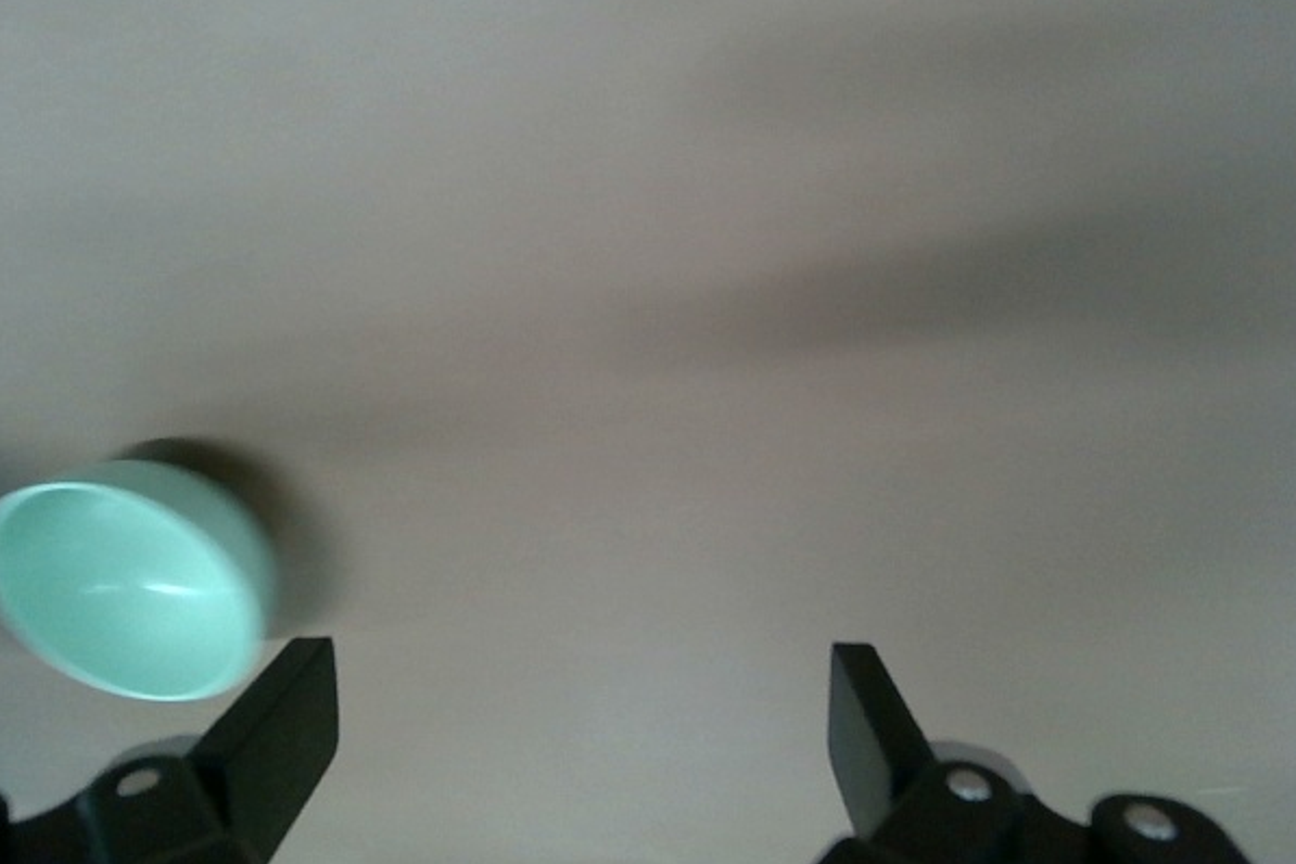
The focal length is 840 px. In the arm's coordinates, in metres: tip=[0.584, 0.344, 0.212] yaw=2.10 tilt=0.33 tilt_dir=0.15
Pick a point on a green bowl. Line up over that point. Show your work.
Green bowl: pixel (124, 569)
Going straight down, the gripper lands at: (678, 292)
Offset right in the picture ≈ -0.286 m
Offset up in the picture ≈ -0.154 m
Picture right, in the arm's axes = (cos(yaw), sin(yaw)) = (cos(2.10), sin(2.10)) = (-0.505, 0.863)
Picture up, in the arm's axes = (-sin(yaw), cos(yaw)) = (-0.863, -0.505)
Move = offset right × picture right + offset up × picture up = -0.286 × (-0.505, 0.863) + (-0.154) × (-0.863, -0.505) = (0.277, -0.169) m
Goal = tip + move = (0.584, 0.344) + (0.277, -0.169) = (0.861, 0.175) m
Length of the move = √(0.277² + (-0.169)²) = 0.324 m
Lined up already (within 0.02 m)? 0.324 ≥ 0.02, so no
